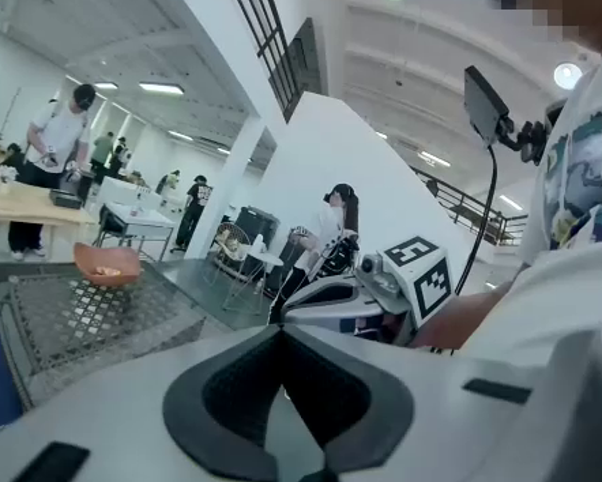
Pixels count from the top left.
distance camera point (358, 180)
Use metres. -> Roughly 3.194 metres.
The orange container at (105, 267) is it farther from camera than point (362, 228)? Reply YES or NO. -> NO.
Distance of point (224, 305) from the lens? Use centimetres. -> Roughly 201.4 centimetres.
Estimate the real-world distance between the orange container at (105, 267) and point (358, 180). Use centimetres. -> Roughly 329.2 centimetres.
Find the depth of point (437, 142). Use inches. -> Roughly 204.6 inches.
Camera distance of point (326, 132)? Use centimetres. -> Roughly 330.8 centimetres.
